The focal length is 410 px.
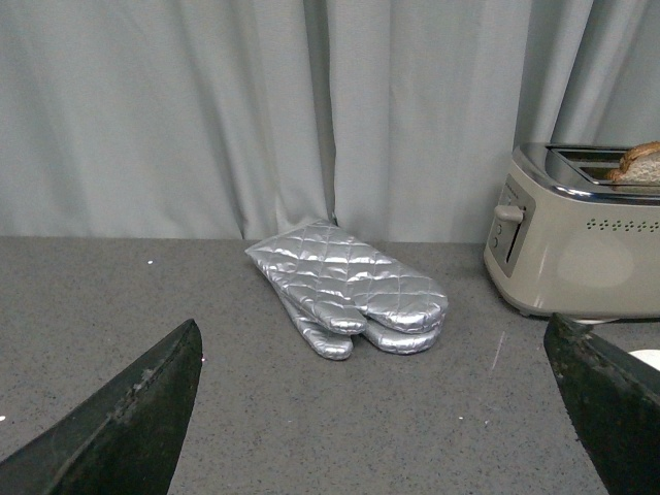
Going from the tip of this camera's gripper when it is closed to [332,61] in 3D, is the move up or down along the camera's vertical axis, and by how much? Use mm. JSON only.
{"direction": "up", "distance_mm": 259}

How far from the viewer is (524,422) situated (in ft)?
1.309

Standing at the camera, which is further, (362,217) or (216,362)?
(362,217)

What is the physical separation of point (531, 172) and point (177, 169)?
48.3 centimetres

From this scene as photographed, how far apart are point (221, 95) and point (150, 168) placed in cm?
15.9

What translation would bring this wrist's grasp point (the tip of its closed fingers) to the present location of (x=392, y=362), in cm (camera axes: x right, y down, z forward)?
(6.1, 10.5, 36.3)

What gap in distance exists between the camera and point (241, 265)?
2.030 ft

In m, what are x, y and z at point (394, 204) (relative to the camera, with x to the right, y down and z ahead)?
(0.103, -0.077, 0.653)

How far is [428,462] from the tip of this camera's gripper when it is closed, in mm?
320

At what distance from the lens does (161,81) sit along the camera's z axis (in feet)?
1.775

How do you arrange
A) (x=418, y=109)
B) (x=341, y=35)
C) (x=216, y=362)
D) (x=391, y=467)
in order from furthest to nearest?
(x=418, y=109) > (x=341, y=35) > (x=216, y=362) > (x=391, y=467)

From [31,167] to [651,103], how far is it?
0.915 meters

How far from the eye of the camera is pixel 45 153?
59.8 centimetres

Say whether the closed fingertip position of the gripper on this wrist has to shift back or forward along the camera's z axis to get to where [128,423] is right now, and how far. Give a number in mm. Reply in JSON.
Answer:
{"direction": "back", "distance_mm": 34}

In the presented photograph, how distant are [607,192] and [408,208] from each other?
0.285 meters

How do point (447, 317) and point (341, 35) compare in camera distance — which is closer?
point (341, 35)

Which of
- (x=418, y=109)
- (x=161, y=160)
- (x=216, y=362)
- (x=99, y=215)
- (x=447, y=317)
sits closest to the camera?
(x=216, y=362)

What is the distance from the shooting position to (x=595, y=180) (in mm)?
448

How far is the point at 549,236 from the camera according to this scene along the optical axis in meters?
0.462

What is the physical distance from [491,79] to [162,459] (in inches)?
22.83

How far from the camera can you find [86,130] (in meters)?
0.580

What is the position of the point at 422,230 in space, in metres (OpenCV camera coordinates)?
(0.153, -0.038, 0.679)

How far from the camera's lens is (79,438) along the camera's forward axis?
0.205 ft

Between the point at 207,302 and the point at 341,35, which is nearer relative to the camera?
the point at 341,35

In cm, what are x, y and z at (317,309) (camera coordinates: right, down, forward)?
(-1.4, 6.5, 47.3)

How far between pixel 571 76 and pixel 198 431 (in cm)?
63.9

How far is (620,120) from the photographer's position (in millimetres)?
616
